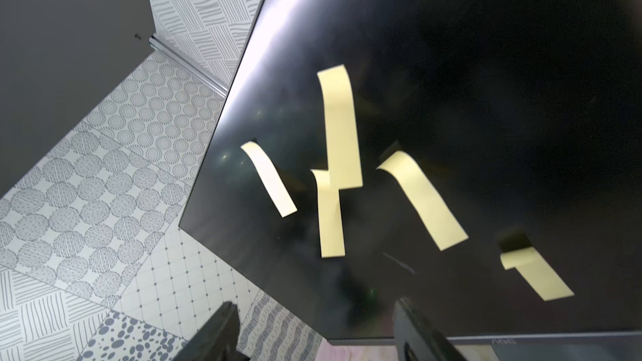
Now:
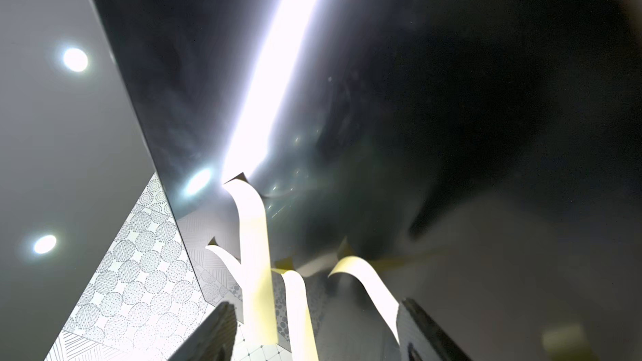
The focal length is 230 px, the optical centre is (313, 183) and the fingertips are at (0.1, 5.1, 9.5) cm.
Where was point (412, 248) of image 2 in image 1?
[455, 161]
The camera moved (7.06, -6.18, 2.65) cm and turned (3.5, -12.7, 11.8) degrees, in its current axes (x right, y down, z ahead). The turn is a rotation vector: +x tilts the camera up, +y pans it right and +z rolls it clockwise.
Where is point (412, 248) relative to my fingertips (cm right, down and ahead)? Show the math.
In image 1: (455, 161)
Lens distortion: small
Without the rotation = (455, 161) rotated by (-3.5, 12.7, -11.8) degrees = (528, 133)
Disparity in x = 528 - 412 = 116 px
Pixels from centre = 528 - 313 = 215 px
Depth = (focal length * move right - pixels from centre * move ahead) / disparity = (230 * 7.06 - 215 * 2.65) / 116 = (1623.8 - 569.75) / 116 = 1054.05 / 116 = 9.1 cm
Right of the camera: about 3.9 cm
Down from the camera: about 2.4 cm
From the fingertips = (right, down, depth) - fingertips = (3.9, 2.4, 9.1) - (0.1, 5.1, 9.5) = (3.8, -2.7, -0.4) cm
Is that point where the fingertips would close? no
